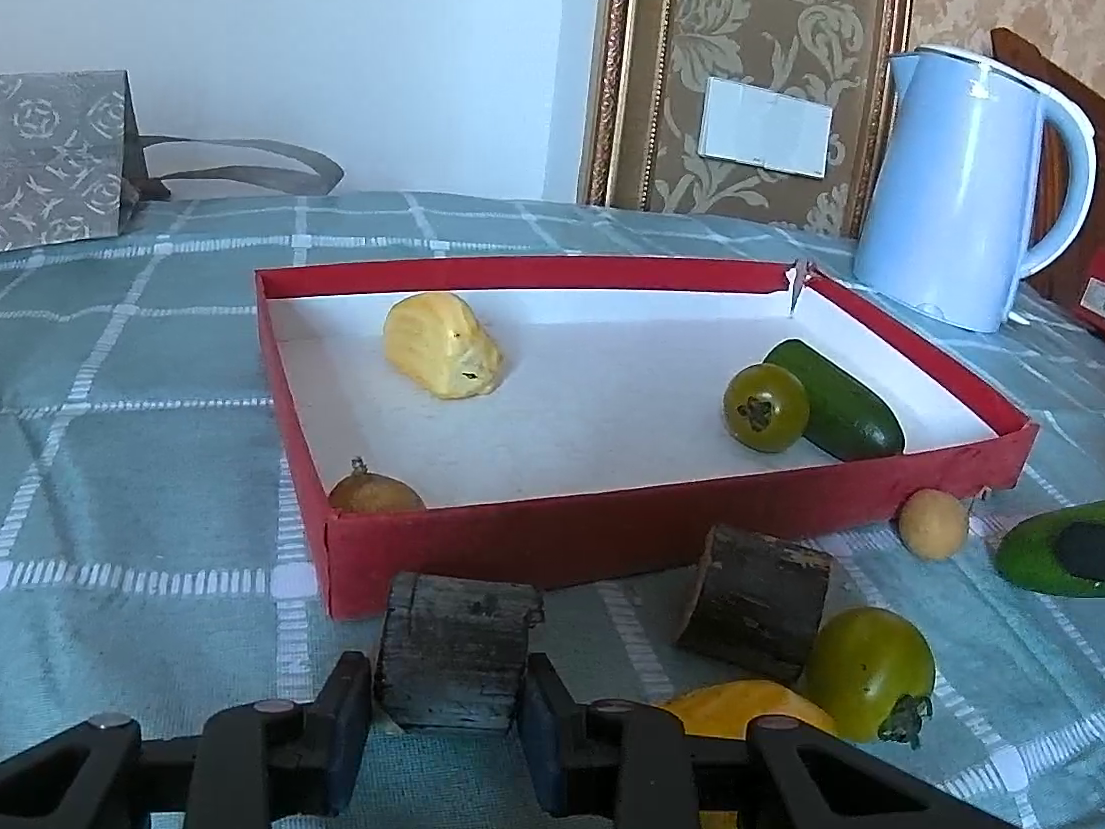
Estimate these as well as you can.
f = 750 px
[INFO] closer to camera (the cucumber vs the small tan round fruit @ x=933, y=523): The small tan round fruit
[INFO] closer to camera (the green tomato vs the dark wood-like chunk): The dark wood-like chunk
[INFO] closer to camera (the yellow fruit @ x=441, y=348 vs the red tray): The red tray
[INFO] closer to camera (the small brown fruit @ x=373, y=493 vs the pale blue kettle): The small brown fruit
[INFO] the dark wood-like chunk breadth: 28 mm
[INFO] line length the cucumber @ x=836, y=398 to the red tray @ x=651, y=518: 137 mm
